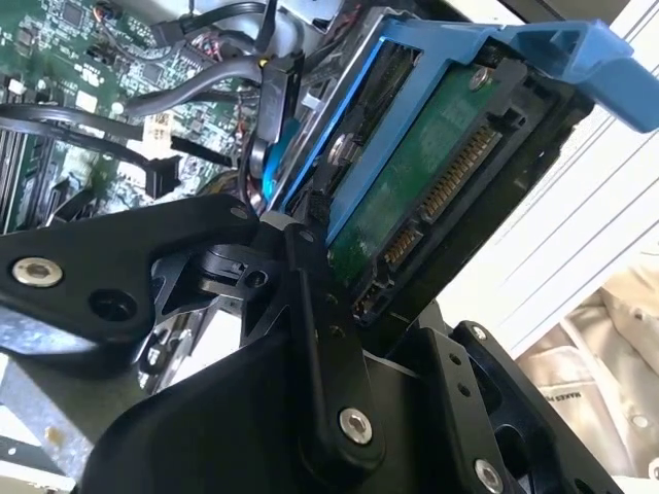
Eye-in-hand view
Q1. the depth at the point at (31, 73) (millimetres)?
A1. 293 millimetres

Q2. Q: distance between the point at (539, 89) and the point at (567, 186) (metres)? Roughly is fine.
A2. 0.34 metres

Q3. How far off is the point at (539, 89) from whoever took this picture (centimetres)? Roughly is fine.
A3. 8 centimetres

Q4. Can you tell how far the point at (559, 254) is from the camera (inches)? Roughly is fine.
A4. 16 inches

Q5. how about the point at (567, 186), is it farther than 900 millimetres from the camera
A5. no

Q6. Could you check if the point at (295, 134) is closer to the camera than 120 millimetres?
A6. no

